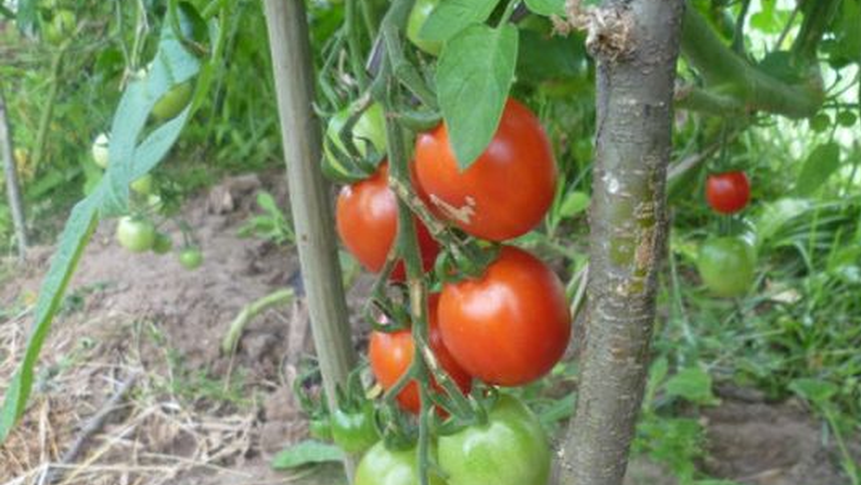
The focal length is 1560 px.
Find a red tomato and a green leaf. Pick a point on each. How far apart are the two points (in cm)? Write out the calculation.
Red tomato: at (490, 177), depth ≈ 42.5 cm
Green leaf: at (476, 85), depth ≈ 38.5 cm
Gap in the image plane ≈ 1.8 cm
Depth gap = 42.5 - 38.5 = 4.0 cm
Total distance = √(gap in the image plane² + depth gap²) = √(1.8² + 4.0²) = 4.4 cm
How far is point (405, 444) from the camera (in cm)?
48.4
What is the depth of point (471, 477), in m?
0.462
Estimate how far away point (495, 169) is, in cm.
42.4
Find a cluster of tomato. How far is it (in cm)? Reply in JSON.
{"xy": [468, 452], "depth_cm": 46.2}
